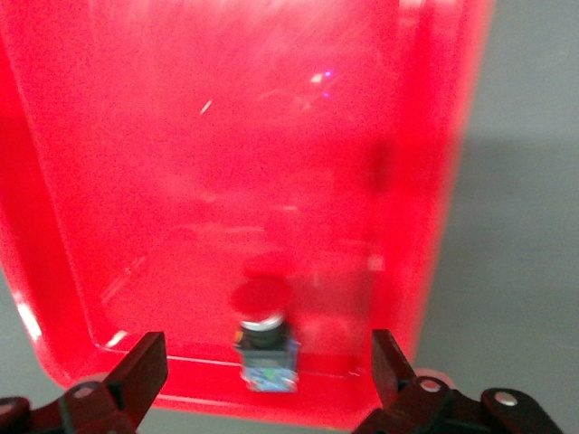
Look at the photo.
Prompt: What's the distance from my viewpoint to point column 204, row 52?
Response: 184 millimeters

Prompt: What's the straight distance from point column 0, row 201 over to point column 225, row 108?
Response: 151 millimeters

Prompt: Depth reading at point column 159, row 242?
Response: 238 millimeters

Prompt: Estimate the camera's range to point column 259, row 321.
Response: 222 millimeters

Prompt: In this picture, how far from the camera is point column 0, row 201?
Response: 212 millimeters

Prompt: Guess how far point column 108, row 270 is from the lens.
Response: 254 millimeters

